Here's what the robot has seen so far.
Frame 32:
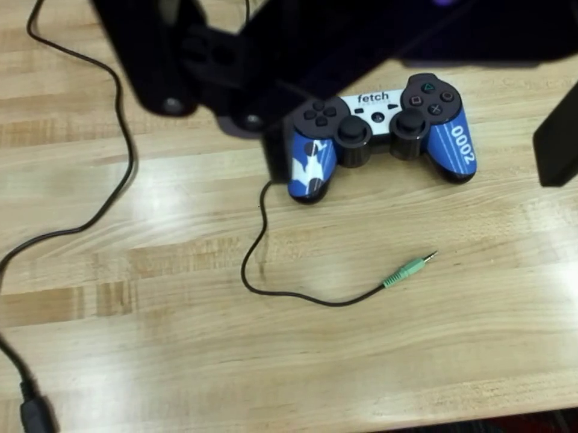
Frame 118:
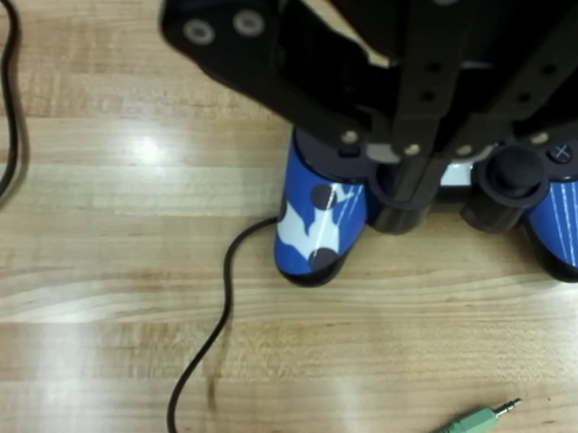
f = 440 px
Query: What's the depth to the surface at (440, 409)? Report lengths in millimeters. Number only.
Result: 184
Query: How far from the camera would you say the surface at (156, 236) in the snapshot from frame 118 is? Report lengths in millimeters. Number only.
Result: 203
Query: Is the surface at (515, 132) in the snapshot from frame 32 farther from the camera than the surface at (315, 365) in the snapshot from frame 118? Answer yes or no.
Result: yes
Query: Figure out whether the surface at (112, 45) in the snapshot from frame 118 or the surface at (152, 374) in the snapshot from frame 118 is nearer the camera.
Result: surface at (152, 374) in the snapshot from frame 118
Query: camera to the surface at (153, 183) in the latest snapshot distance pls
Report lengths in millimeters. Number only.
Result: 211
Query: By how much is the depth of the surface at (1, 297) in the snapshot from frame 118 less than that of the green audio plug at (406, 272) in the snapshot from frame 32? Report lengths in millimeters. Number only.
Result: 86
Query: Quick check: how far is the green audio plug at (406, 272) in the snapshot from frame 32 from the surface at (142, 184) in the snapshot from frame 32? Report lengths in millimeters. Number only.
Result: 194
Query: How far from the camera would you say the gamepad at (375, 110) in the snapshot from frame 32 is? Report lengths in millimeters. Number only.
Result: 299
